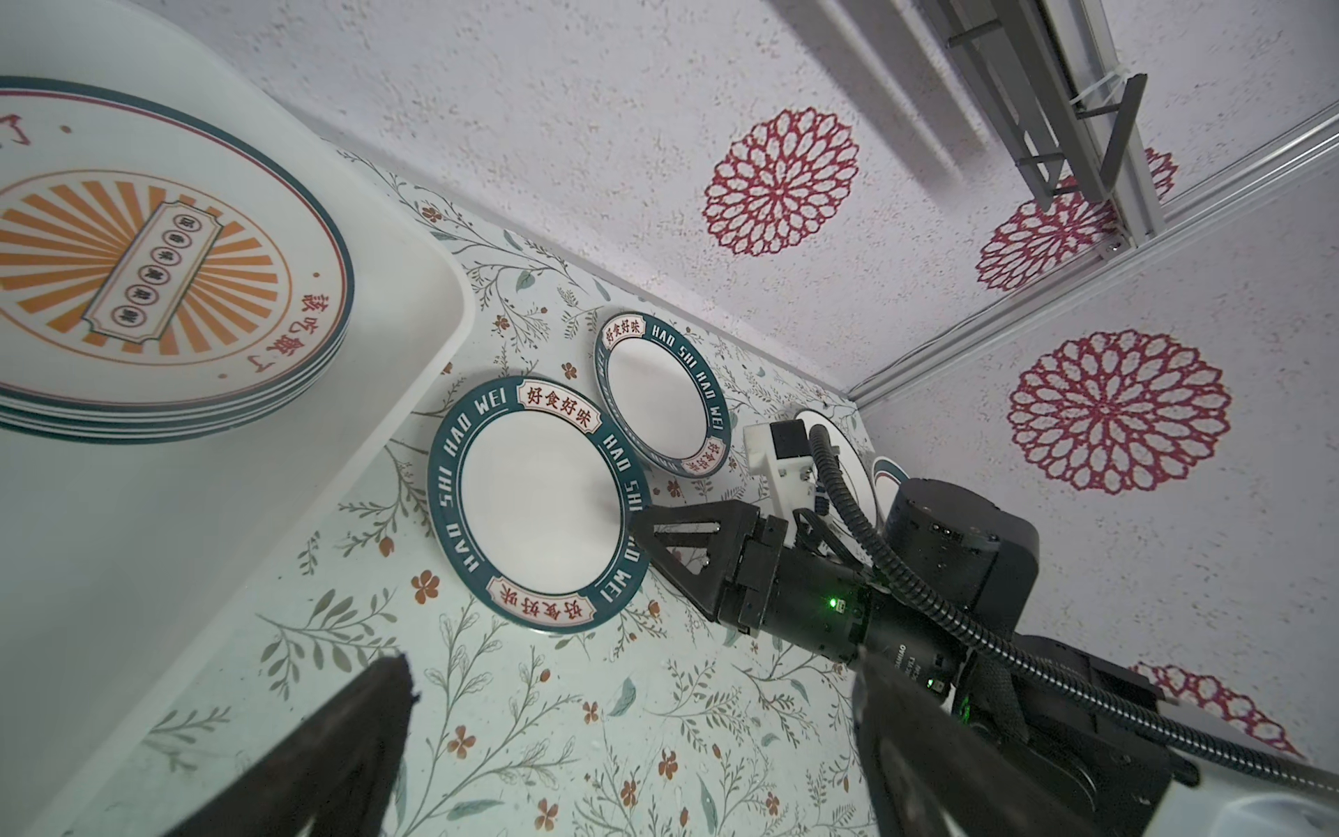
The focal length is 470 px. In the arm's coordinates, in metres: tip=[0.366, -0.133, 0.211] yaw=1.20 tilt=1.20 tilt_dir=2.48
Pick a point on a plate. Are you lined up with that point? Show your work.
Plate: at (537, 480)
Spot straight below the gripper: (374, 745)
Error right in the picture ≈ 0.067 m
Error up in the picture ≈ 0.157 m
Picture right, in the arm's axes = (cos(yaw), sin(yaw)) = (cos(1.20), sin(1.20)) = (0.362, 0.932)
Picture up, in the arm's axes = (-sin(yaw), cos(yaw)) = (-0.932, 0.362)
Move = error right * picture right + error up * picture up = 0.067 * (0.362, 0.932) + 0.157 * (-0.932, 0.362) = (-0.122, 0.119) m
New position = tip + move = (0.366, -0.133) + (-0.122, 0.119) = (0.244, -0.014) m
Distance to move = sqrt((-0.122)^2 + 0.119^2) = 0.170 m
Lined up (within 0.02 m)? 0.170 >= 0.02, so no
